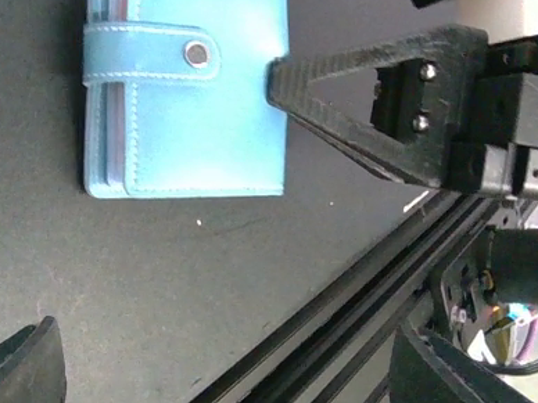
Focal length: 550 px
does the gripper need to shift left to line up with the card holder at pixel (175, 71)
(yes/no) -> Yes.
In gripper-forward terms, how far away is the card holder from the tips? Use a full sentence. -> The card holder lies ahead of the gripper tips, along the gripper axis, by 12.0 centimetres.
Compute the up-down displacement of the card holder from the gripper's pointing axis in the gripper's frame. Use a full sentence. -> In the tool frame, the up-or-down offset from the tool line to the card holder is 1.7 centimetres up.
